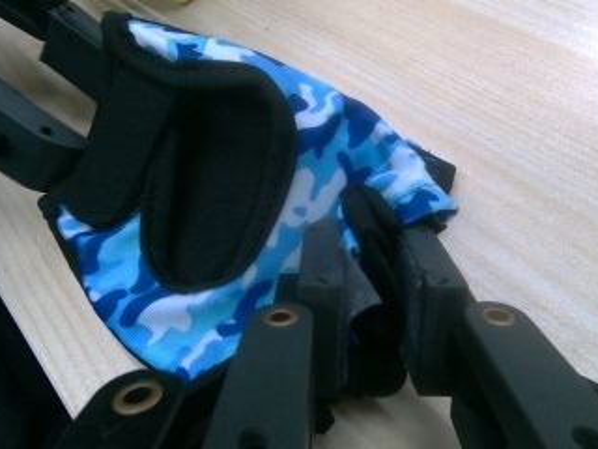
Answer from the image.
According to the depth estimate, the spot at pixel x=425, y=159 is 4.4 in from the camera.
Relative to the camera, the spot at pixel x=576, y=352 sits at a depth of 3.7 in.
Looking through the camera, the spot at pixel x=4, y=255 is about 5.9 in away.
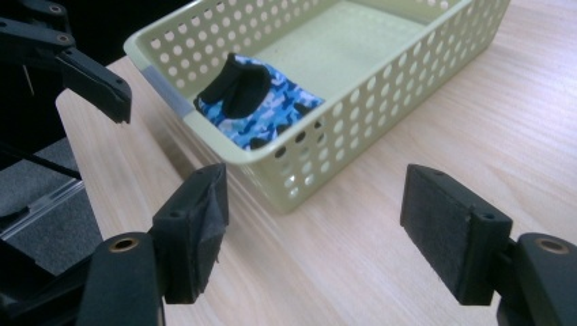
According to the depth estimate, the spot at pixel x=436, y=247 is 3.2 in from the camera.
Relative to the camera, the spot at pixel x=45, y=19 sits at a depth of 6.2 in.
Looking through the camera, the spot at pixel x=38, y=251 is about 41.0 in away.
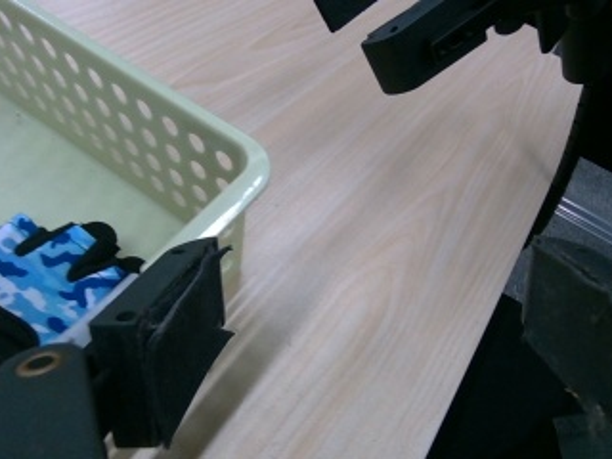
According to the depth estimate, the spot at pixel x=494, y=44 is 15.7 in from the camera.
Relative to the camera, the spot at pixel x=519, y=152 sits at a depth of 12.1 in.
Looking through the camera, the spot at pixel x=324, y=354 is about 8.0 in away.
